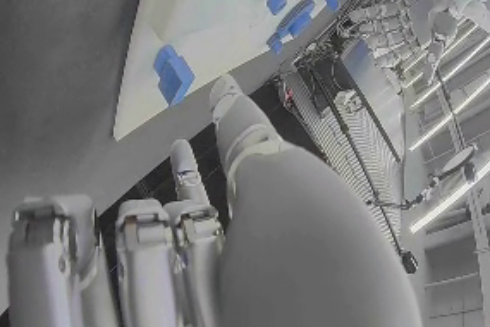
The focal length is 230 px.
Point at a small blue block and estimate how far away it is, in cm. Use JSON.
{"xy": [176, 76], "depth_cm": 13.1}
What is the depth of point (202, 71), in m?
0.229
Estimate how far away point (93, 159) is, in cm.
18.9
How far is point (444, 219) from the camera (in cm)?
275.1
